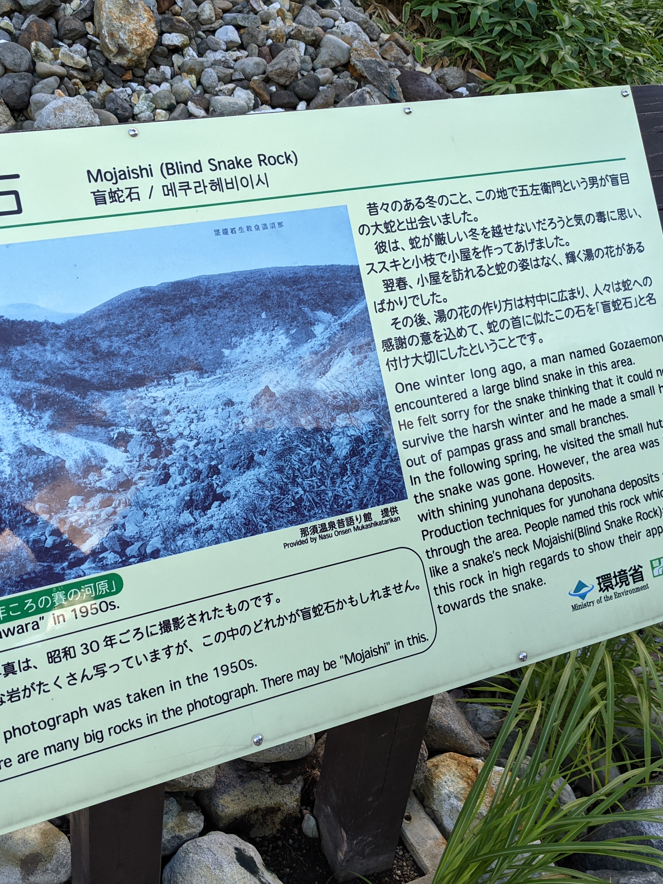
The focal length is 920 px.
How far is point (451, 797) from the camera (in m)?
1.627
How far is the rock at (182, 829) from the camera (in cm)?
162.0
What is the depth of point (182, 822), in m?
1.575
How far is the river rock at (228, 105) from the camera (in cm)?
348.0
